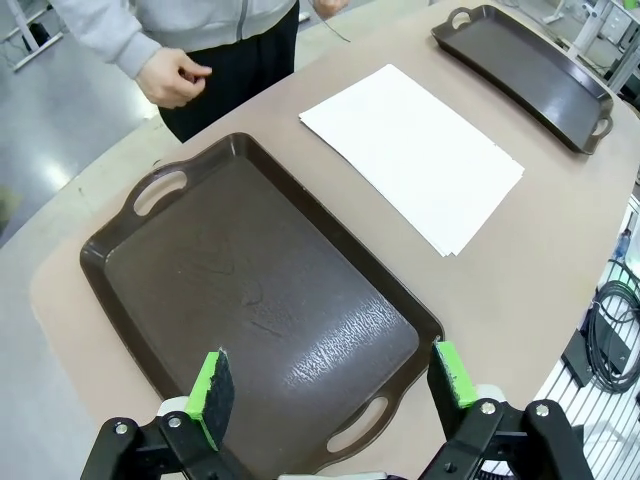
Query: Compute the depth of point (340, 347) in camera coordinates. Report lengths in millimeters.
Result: 396 millimeters.
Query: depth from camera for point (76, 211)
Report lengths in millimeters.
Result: 1397 millimeters.
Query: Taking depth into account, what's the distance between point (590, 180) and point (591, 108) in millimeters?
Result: 219 millimeters.
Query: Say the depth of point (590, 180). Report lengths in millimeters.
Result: 517 millimeters.
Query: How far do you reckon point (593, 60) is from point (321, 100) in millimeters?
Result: 2857 millimeters.
